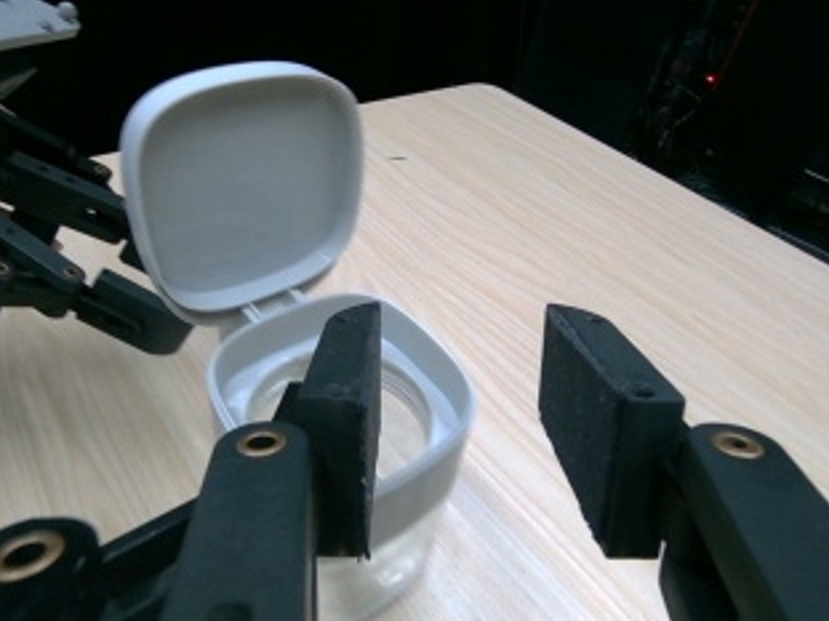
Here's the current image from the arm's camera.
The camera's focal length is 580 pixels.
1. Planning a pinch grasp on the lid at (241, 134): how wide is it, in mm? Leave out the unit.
75
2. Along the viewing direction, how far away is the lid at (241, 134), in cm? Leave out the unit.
17.2
